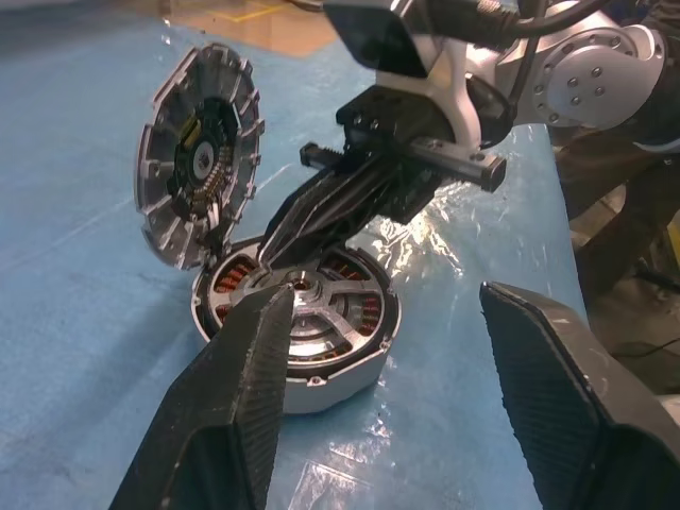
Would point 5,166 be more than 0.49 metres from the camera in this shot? no
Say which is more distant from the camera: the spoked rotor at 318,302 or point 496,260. point 496,260
